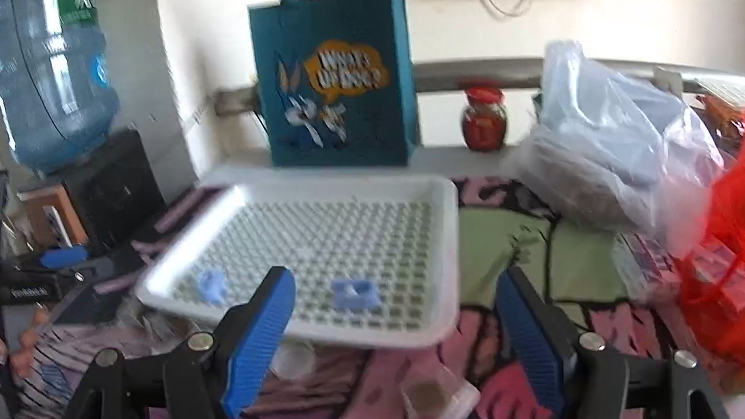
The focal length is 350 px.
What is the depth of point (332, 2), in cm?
50.5
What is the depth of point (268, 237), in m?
0.400
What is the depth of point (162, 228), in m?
0.453
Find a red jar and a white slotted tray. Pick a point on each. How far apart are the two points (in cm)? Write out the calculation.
Red jar: pixel (484, 123), depth ~ 56.7 cm
White slotted tray: pixel (388, 229), depth ~ 39.2 cm
Gap in the image plane ~ 21.4 cm
Depth gap = 56.7 - 39.2 = 17.5 cm
Total distance = sqrt(gap in the image plane**2 + depth gap**2) = sqrt(21.4**2 + 17.5**2) = 27.6 cm
